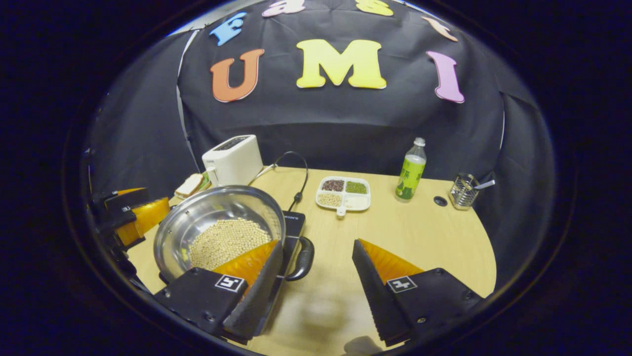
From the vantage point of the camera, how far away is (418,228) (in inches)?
13.58

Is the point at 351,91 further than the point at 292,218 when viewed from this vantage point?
Yes

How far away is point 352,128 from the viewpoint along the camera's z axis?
58.5 cm

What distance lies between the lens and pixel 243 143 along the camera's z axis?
0.481m

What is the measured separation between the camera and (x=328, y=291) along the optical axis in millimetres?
229

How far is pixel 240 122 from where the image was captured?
618 mm

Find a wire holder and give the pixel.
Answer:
[461,190]

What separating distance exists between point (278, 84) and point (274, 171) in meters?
0.410

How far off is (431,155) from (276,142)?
0.704 metres

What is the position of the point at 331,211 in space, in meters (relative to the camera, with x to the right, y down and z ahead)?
(0.038, 0.093, 0.426)

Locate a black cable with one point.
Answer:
[298,197]

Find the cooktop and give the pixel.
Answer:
(294, 222)

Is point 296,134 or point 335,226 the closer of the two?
point 335,226

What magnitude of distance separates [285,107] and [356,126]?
11.71 inches

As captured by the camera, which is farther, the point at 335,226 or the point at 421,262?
the point at 335,226

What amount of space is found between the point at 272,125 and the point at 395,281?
2.256 ft

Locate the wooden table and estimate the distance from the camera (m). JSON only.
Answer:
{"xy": [424, 237], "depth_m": 0.315}

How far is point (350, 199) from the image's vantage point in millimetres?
448

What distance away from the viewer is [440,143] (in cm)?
53.4

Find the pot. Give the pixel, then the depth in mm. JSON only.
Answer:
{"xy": [217, 207], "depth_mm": 291}

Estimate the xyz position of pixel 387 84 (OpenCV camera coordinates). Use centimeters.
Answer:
(27.0, -42.9, 46.1)

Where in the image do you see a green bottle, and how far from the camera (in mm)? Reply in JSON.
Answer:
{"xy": [410, 170], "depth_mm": 383}

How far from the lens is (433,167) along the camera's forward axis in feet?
1.985
